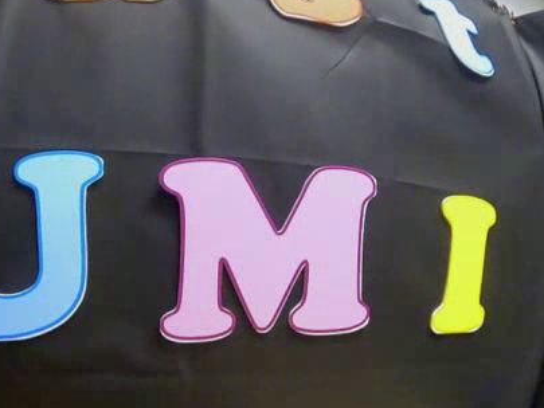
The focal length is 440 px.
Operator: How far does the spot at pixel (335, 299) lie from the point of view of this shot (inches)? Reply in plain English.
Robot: That's 27.8in.
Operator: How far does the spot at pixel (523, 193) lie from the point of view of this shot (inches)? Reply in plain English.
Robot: That's 34.3in.
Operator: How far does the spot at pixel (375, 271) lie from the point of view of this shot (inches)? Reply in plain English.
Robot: That's 29.1in.
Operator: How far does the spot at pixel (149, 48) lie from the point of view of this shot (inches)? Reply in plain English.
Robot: That's 26.3in.
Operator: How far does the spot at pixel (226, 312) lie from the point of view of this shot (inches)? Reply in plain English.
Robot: That's 25.7in.
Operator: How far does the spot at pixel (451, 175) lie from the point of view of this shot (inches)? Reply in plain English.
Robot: That's 31.8in.
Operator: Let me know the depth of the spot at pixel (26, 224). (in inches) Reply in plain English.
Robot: 22.6in, roughly.
